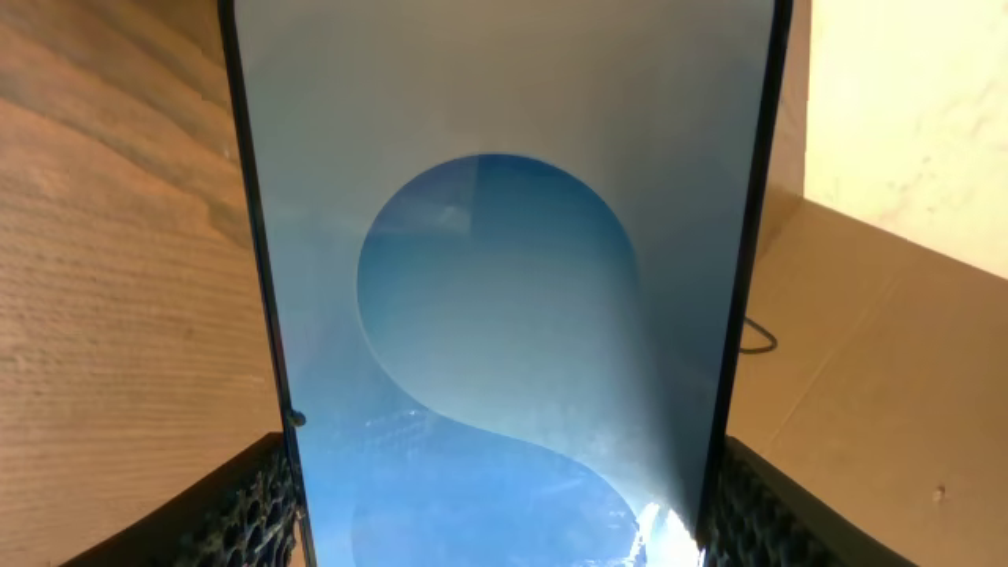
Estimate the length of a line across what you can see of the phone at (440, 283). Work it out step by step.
Actual size ~ 7.4 cm
Edges: (262, 283), (747, 283)
Apparent size = 747 - 262 = 485 px
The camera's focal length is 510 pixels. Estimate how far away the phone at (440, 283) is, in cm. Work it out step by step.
Depth = focal length * actual size / apparent size = 510 * 7.4 / 485 = 7.8 cm
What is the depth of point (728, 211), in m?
0.074
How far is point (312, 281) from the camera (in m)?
0.079
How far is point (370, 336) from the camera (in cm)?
8.1
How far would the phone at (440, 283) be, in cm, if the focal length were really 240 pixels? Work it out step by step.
Depth = focal length * actual size / apparent size = 240 * 7.4 / 485 = 3.7 cm
